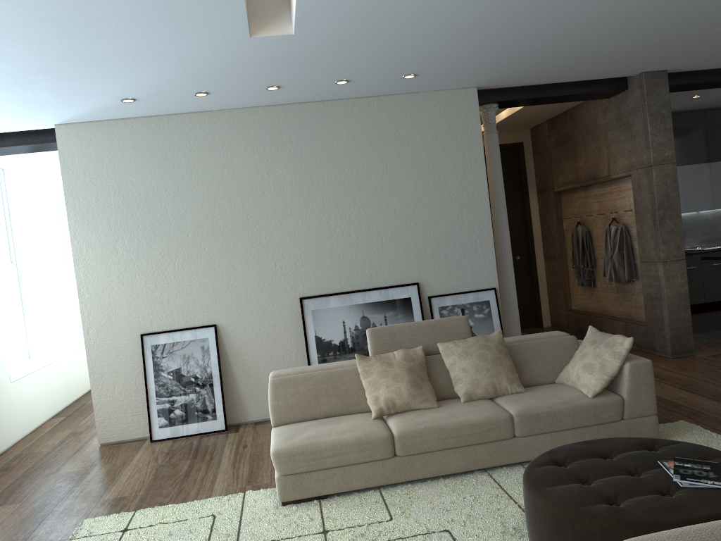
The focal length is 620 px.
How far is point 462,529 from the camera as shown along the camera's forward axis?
330cm

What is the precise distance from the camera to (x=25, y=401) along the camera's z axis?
6.66 m

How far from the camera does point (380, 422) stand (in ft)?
13.7

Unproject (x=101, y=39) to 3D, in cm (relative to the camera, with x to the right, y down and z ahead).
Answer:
(-157, -140, 379)

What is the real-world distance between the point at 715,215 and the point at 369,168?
22.0 ft

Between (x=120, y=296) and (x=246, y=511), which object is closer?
(x=246, y=511)

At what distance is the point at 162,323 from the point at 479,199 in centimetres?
331

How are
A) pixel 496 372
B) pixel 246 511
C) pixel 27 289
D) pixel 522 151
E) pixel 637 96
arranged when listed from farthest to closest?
pixel 522 151, pixel 27 289, pixel 637 96, pixel 496 372, pixel 246 511

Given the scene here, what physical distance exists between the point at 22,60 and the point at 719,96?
8.39 meters

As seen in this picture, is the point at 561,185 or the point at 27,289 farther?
the point at 561,185

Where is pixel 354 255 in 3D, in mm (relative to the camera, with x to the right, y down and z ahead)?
(-58, -148, 6100)

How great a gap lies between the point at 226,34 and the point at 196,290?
2672 millimetres

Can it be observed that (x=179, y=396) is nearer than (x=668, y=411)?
No

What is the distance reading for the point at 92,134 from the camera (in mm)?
5760

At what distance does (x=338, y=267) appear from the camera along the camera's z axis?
6.08 meters

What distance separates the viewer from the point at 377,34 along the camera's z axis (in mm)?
4307

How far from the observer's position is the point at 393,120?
20.1 ft

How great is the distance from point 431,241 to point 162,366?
2841 millimetres

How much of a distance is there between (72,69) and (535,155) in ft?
22.2

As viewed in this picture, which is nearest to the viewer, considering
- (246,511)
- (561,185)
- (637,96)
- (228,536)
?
(228,536)

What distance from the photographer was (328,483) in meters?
3.90

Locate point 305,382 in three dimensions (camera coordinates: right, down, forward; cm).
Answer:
(-39, 81, 448)

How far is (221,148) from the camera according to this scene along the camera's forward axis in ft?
19.4
